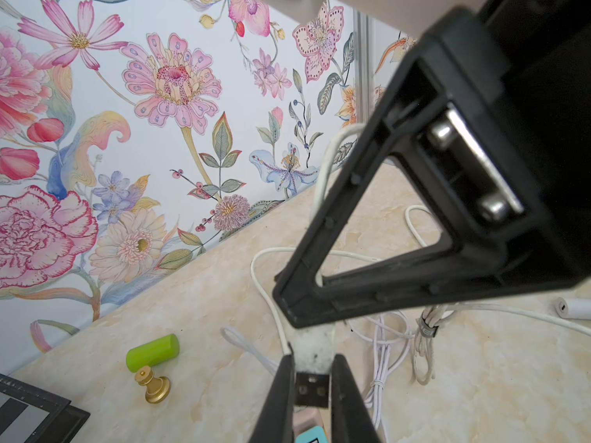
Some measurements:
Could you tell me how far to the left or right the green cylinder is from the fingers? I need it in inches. left by 8 inches
